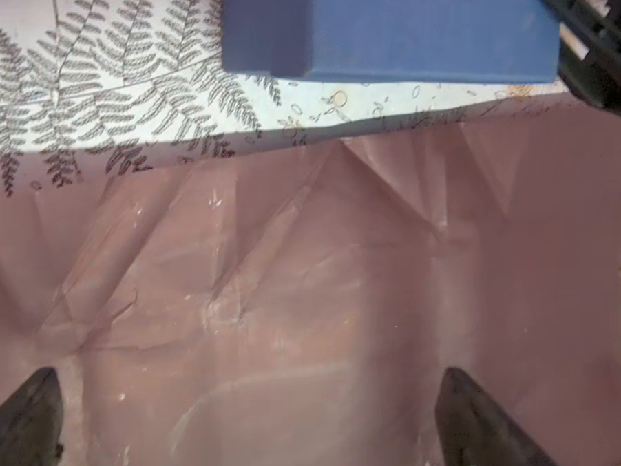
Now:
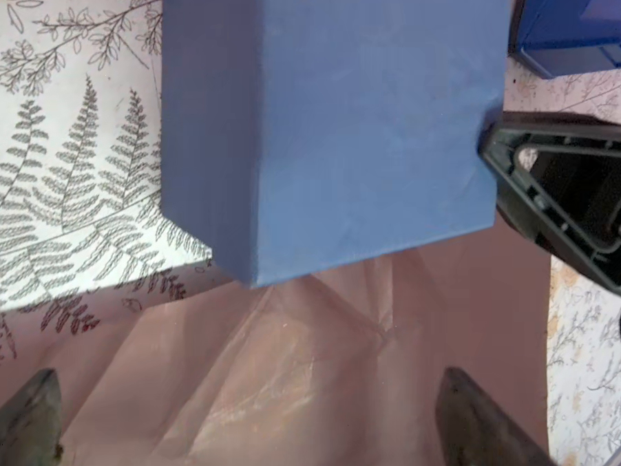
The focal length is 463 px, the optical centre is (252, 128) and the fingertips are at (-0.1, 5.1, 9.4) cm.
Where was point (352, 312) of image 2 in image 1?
[403, 205]
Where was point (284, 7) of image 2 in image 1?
out of view
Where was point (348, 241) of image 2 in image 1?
[402, 52]
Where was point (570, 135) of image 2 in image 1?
out of view
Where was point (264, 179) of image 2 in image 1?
out of view
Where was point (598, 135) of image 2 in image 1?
out of view
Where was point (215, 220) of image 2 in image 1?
[271, 39]
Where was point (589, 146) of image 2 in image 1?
out of view
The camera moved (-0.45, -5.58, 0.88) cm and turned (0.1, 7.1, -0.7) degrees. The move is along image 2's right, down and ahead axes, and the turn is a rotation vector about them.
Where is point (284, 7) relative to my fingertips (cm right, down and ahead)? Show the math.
In image 1: out of view, so can't triangulate
Depth by eye ≈ 13.3 cm
Right of the camera ≈ 0.9 cm
Down from the camera ≈ -3.2 cm
From the fingertips = (right, down, depth) − fingertips = (0.9, -3.2, 13.3) − (-0.1, 5.1, 9.4) = (1.0, -8.3, 3.9) cm
Between the fingers? no
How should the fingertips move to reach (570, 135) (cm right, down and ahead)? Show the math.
In image 1: out of view, so can't triangulate
Depth by eye ≈ 19.0 cm
Right of the camera = (x − centre x) × depth / focal length = (570 − 252) × 19.0 / 463 = 13.0 cm
Down from the camera = (y − centre y) × depth / focal length = (135 − 128) × 19.0 / 463 = 0.3 cm
From the fingertips = (right, down, depth) − fingertips = (13.0, 0.3, 19.0) − (-0.1, 5.1, 9.4) = (13.1, -4.8, 9.6) cm
Between the fingers? no
